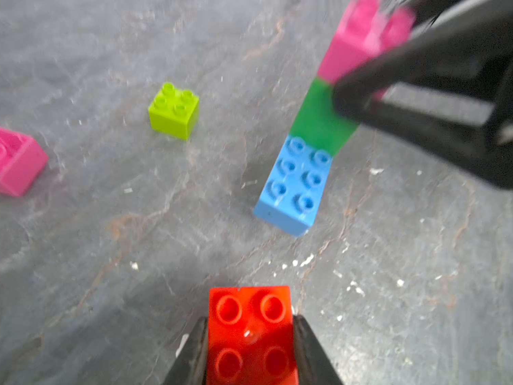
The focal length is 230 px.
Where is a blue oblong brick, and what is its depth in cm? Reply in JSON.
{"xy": [296, 183], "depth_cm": 13.0}
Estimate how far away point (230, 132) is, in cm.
21.3
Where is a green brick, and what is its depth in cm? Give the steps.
Pixel: (321, 120)
Opposite edges: (301, 105), (353, 131)
Size in pixels = √((353 − 301)² + (131 − 105)²) = 58 px
Real size ≈ 3.1 cm
Distance = focal length × real size ÷ size in pixels = 230 × 3.1 ÷ 58 = 12.3 cm
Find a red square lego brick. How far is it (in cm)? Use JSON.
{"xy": [252, 336], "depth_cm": 8.3}
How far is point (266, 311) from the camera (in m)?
0.087
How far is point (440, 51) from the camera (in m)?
0.075
